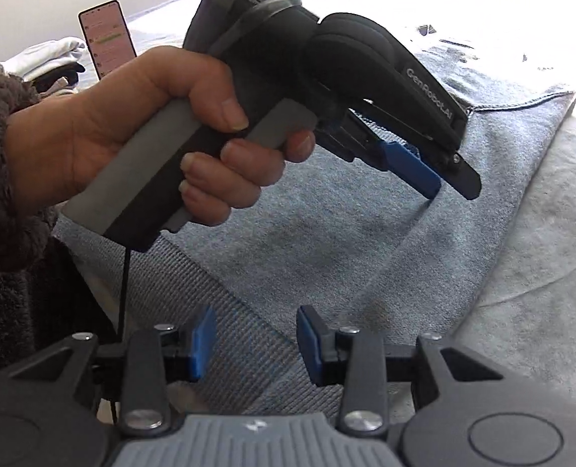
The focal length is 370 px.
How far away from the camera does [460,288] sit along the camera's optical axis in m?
0.190

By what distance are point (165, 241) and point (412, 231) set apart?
0.553 feet

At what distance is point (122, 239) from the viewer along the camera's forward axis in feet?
0.493

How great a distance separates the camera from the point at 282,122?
0.167m

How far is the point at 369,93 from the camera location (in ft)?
0.474

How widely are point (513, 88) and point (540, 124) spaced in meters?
0.085

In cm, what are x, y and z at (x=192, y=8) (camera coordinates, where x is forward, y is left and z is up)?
(86.4, 25.1, 61.5)

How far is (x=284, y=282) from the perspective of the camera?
0.725 feet

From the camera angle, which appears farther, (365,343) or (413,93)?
(413,93)

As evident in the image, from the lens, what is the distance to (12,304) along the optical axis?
0.217 metres

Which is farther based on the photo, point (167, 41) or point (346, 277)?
point (167, 41)

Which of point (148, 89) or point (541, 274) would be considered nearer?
point (148, 89)

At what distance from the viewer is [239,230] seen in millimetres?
257

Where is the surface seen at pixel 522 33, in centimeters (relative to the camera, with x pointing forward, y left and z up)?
(46.1, -39.6, 32.0)

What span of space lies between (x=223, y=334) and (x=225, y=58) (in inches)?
5.69

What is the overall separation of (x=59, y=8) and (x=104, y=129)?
1693 millimetres

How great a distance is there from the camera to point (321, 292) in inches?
8.32
